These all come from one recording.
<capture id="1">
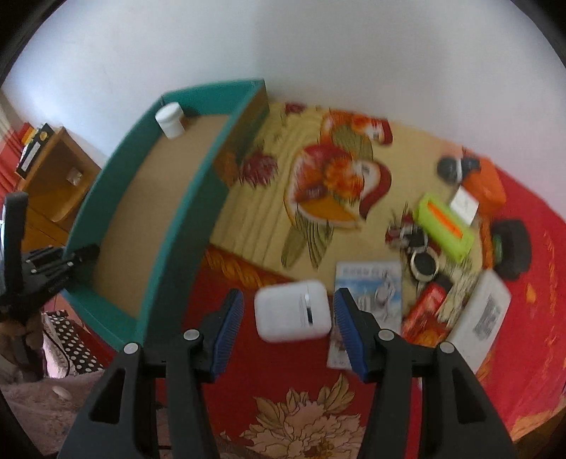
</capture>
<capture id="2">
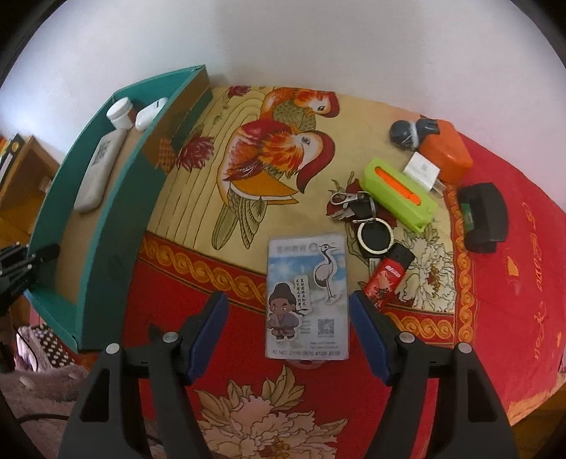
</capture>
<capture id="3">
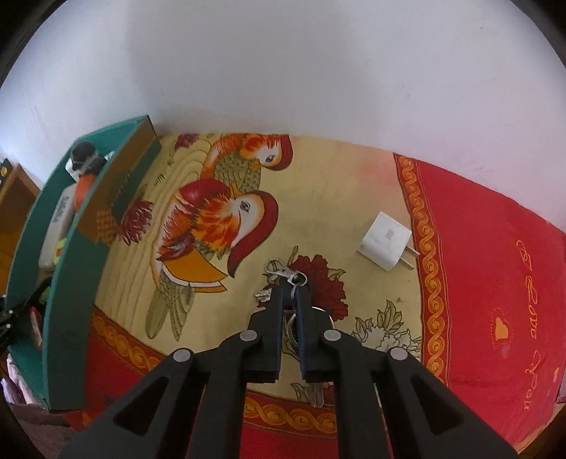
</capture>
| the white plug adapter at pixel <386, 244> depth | 13.1 cm. |
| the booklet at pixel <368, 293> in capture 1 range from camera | 15.6 cm. |
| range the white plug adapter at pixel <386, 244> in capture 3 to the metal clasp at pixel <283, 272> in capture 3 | 7.0 cm. |
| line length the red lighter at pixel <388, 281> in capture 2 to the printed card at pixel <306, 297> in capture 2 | 5.6 cm. |
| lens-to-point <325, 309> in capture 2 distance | 13.4 cm. |
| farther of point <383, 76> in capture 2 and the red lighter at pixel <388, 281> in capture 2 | Point <383, 76> in capture 2. |
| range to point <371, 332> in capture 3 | 12.2 cm. |
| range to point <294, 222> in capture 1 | 19.5 cm. |
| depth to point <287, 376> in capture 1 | 14.4 cm. |
